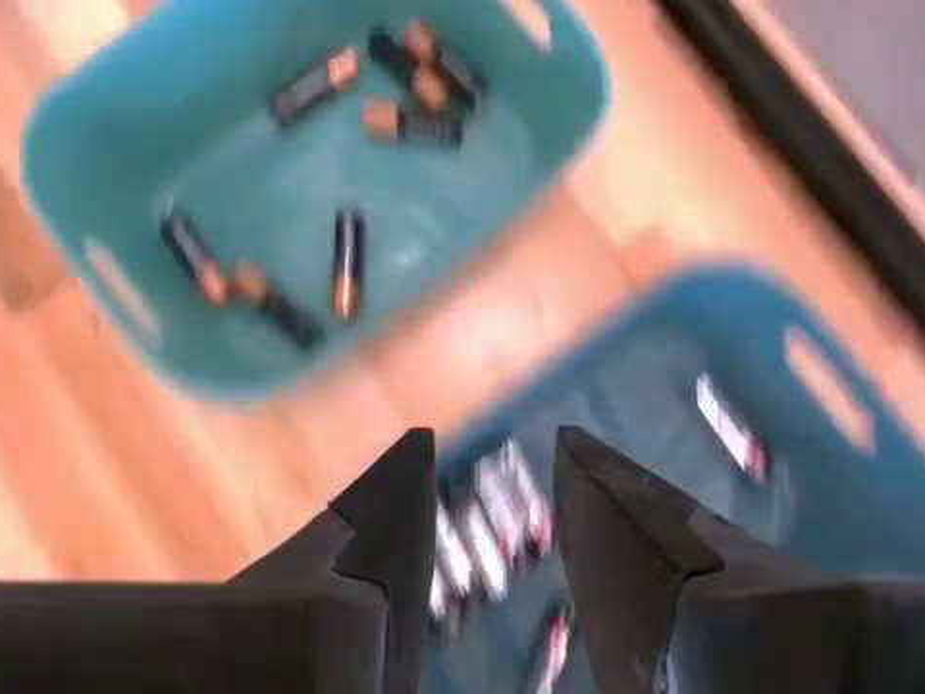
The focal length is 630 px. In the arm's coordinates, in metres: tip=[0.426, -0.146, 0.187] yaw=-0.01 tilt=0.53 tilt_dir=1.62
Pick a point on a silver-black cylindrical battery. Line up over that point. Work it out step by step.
Silver-black cylindrical battery: at (451, 558)
Where the gripper would land: (464, 461)
Error right in the picture ≈ -0.006 m
Error up in the picture ≈ -0.042 m
Picture right, in the arm's axes = (cos(yaw), sin(yaw)) = (cos(-0.01), sin(-0.01)) = (1.000, -0.010)
Picture up, in the arm's axes = (-sin(yaw), cos(yaw)) = (0.010, 1.000)
Move = error right × picture right + error up × picture up = -0.006 × (1.000, -0.010) + (-0.042) × (0.010, 1.000) = (-0.006, -0.042) m
New position = tip + move = (0.426, -0.146) + (-0.006, -0.042) = (0.420, -0.188) m
Length of the move = √((-0.006)² + (-0.042)²) = 0.042 m
Already lined up (within 0.02 m)? 0.042 ≥ 0.02, so no
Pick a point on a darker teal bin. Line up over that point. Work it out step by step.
Darker teal bin: at (854, 509)
Where the gripper would land: (464, 461)
Error right in the picture ≈ 0.155 m
Error up in the picture ≈ -0.019 m
Picture right, in the arm's axes = (cos(yaw), sin(yaw)) = (cos(-0.01), sin(-0.01)) = (1.000, -0.010)
Picture up, in the arm's axes = (-sin(yaw), cos(yaw)) = (0.010, 1.000)
Move = error right × picture right + error up × picture up = 0.155 × (1.000, -0.010) + (-0.019) × (0.010, 1.000) = (0.155, -0.021) m
New position = tip + move = (0.426, -0.146) + (0.155, -0.021) = (0.581, -0.167) m
Length of the move = √(0.155² + (-0.021)²) = 0.156 m
Already lined up (within 0.02 m)? 0.156 ≥ 0.02, so no
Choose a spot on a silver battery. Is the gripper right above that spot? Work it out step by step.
Silver battery: at (473, 521)
Where the gripper would land: (464, 461)
Error right in the picture ≈ 0.004 m
Error up in the picture ≈ -0.026 m
Picture right, in the arm's axes = (cos(yaw), sin(yaw)) = (cos(-0.01), sin(-0.01)) = (1.000, -0.010)
Picture up, in the arm's axes = (-sin(yaw), cos(yaw)) = (0.010, 1.000)
Move = error right × picture right + error up × picture up = 0.004 × (1.000, -0.010) + (-0.026) × (0.010, 1.000) = (0.004, -0.026) m
New position = tip + move = (0.426, -0.146) + (0.004, -0.026) = (0.430, -0.172) m
Length of the move = √(0.004² + (-0.026)²) = 0.026 m
Lined up (within 0.02 m)? 0.026 ≥ 0.02, so no
